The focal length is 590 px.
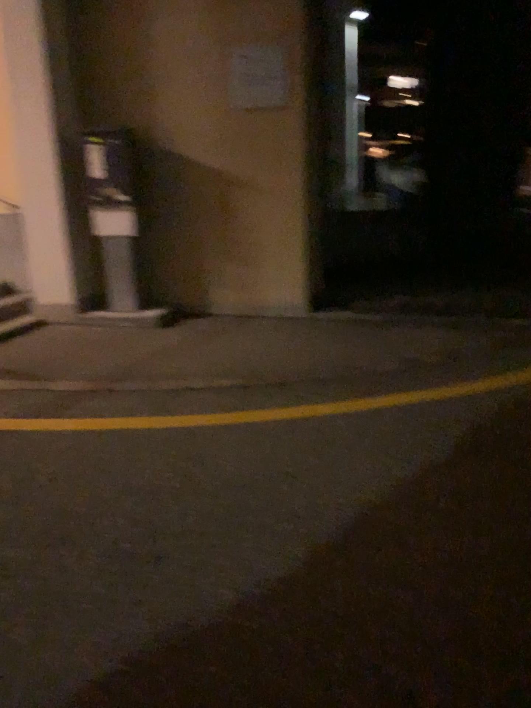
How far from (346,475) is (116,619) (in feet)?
4.34

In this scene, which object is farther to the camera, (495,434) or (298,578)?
(495,434)

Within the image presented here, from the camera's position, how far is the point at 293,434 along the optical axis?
133 inches

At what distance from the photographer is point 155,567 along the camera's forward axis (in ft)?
7.39

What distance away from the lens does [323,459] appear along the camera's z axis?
308 centimetres

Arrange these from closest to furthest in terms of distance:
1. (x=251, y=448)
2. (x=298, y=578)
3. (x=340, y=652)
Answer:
1. (x=340, y=652)
2. (x=298, y=578)
3. (x=251, y=448)

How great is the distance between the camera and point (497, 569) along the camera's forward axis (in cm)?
223

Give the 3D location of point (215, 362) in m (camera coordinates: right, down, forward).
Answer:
(-0.37, 0.12, 4.51)

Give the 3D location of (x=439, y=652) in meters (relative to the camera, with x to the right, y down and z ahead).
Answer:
(0.55, 0.96, 1.85)

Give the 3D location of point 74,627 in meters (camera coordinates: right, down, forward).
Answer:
(-0.63, 0.93, 1.96)

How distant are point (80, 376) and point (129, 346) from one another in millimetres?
728

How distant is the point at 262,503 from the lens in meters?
2.67

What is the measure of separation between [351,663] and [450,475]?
1315 millimetres

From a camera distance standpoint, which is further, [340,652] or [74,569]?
[74,569]

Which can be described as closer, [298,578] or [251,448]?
[298,578]

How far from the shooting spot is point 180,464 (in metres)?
3.03

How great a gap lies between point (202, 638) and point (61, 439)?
1.72 metres

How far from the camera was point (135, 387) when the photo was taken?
4.03 m

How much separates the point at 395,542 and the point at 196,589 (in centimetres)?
83

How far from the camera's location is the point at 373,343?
4.92m

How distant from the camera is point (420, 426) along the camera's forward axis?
346 centimetres

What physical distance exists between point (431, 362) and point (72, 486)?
2793mm

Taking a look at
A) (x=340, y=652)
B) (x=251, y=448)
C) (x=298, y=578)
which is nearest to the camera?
(x=340, y=652)
